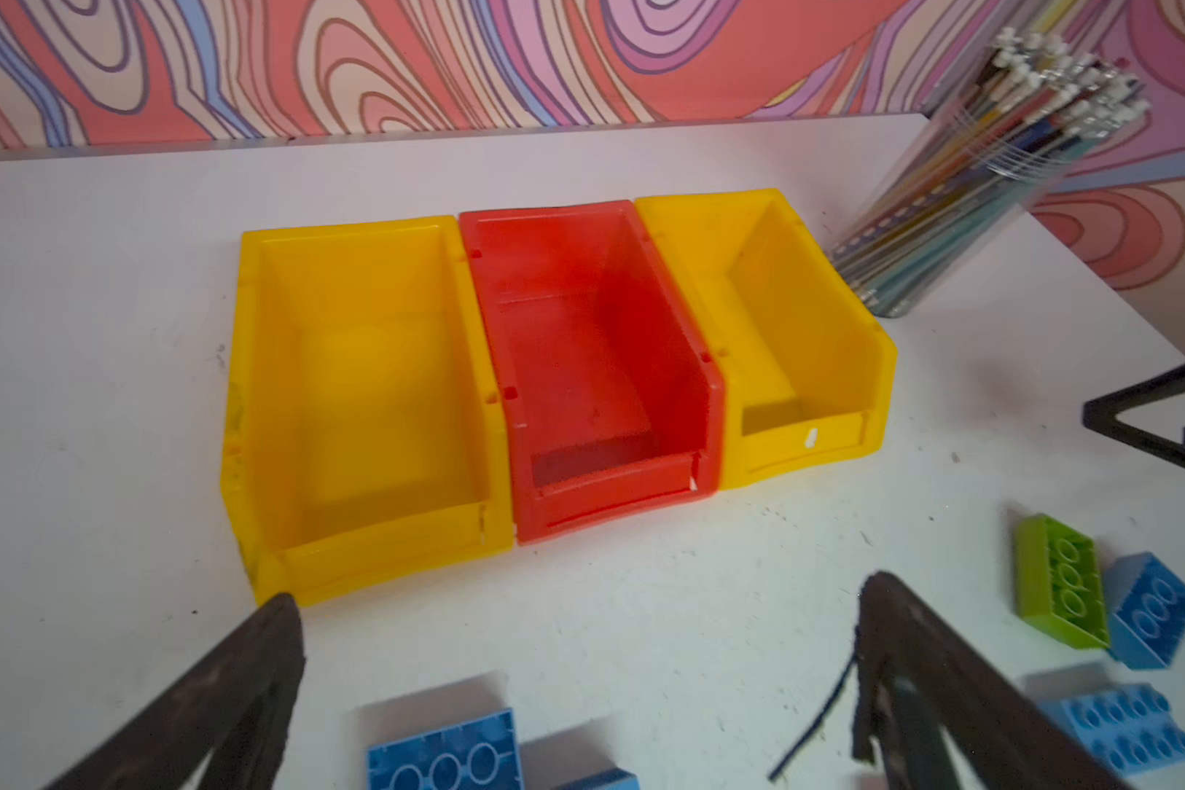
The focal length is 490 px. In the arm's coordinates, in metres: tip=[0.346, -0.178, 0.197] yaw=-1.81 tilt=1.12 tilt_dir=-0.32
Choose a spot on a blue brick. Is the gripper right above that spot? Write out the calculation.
Blue brick: pixel (1120, 721)
Spot straight below the gripper: (476, 698)
Gap right in the picture ≈ 0.335 m
Gap up in the picture ≈ -0.012 m
Picture right, in the arm's axes = (cos(yaw), sin(yaw)) = (cos(-1.81), sin(-1.81)) = (-0.237, -0.972)
Picture up, in the arm's axes = (-sin(yaw), cos(yaw)) = (0.972, -0.237)
Move = gap right × picture right + gap up × picture up = 0.335 × (-0.237, -0.972) + (-0.012) × (0.972, -0.237) = (-0.091, -0.323) m
New position = tip + move = (0.346, -0.178) + (-0.091, -0.323) = (0.255, -0.501) m
Distance to move = √((-0.091)² + (-0.323)²) = 0.336 m
Lined up (within 0.02 m)? 0.336 ≥ 0.02, so no
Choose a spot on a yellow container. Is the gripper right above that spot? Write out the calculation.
Yellow container: pixel (367, 463)
Spot straight below the gripper: (476, 698)
Gap right in the picture ≈ -0.072 m
Gap up in the picture ≈ 0.108 m
Picture right, in the arm's axes = (cos(yaw), sin(yaw)) = (cos(-1.81), sin(-1.81)) = (-0.237, -0.972)
Picture up, in the arm's axes = (-sin(yaw), cos(yaw)) = (0.972, -0.237)
Move = gap right × picture right + gap up × picture up = -0.072 × (-0.237, -0.972) + 0.108 × (0.972, -0.237) = (0.122, 0.044) m
New position = tip + move = (0.346, -0.178) + (0.122, 0.044) = (0.468, -0.134) m
Distance to move = √(0.122² + 0.044²) = 0.130 m
Lined up (within 0.02 m)? 0.130 ≥ 0.02, so no
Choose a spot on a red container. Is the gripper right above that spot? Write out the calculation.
Red container: pixel (610, 381)
Spot straight below the gripper: (476, 698)
Gap right in the picture ≈ 0.082 m
Gap up in the picture ≈ 0.173 m
Picture right, in the arm's axes = (cos(yaw), sin(yaw)) = (cos(-1.81), sin(-1.81)) = (-0.237, -0.972)
Picture up, in the arm's axes = (-sin(yaw), cos(yaw)) = (0.972, -0.237)
Move = gap right × picture right + gap up × picture up = 0.082 × (-0.237, -0.972) + 0.173 × (0.972, -0.237) = (0.149, -0.121) m
New position = tip + move = (0.346, -0.178) + (0.149, -0.121) = (0.495, -0.299) m
Distance to move = √(0.149² + (-0.121)²) = 0.192 m
Lined up (within 0.02 m)? 0.192 ≥ 0.02, so no
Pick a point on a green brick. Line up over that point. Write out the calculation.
Green brick: pixel (1057, 597)
Spot straight below the gripper: (476, 698)
Gap right in the picture ≈ 0.339 m
Gap up in the picture ≈ 0.045 m
Picture right, in the arm's axes = (cos(yaw), sin(yaw)) = (cos(-1.81), sin(-1.81)) = (-0.237, -0.972)
Picture up, in the arm's axes = (-sin(yaw), cos(yaw)) = (0.972, -0.237)
Move = gap right × picture right + gap up × picture up = 0.339 × (-0.237, -0.972) + 0.045 × (0.972, -0.237) = (-0.037, -0.340) m
New position = tip + move = (0.346, -0.178) + (-0.037, -0.340) = (0.309, -0.518) m
Distance to move = √((-0.037)² + (-0.340)²) = 0.342 m
Lined up already (within 0.02 m)? 0.342 ≥ 0.02, so no
